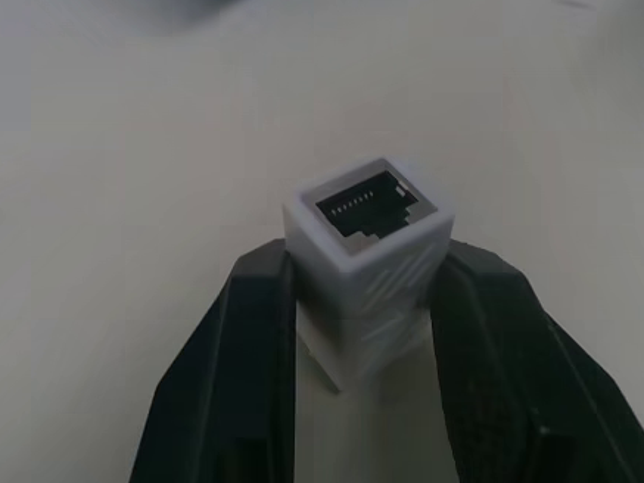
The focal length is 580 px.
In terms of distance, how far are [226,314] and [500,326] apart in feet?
0.11

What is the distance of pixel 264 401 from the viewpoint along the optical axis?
6.4cm

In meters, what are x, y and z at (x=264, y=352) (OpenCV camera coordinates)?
(-0.007, 0.013, 0.068)

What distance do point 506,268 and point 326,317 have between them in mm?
28

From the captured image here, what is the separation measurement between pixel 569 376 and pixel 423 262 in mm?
28

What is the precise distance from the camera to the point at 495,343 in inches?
2.73

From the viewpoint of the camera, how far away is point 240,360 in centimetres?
6.8

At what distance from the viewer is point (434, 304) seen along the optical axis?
94 mm

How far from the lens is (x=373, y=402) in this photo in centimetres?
10.2

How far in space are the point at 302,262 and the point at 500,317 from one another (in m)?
0.03

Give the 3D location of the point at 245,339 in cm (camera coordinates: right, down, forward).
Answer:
(-0.9, 1.2, 7.0)

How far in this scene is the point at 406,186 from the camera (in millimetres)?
86

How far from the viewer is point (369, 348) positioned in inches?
3.81

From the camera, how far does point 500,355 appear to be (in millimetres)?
68

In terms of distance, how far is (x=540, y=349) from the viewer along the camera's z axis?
6.8cm

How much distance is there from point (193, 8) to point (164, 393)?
0.12 metres

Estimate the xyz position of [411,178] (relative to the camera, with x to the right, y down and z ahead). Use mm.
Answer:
(13, -9, 87)

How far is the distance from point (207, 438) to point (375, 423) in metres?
0.04
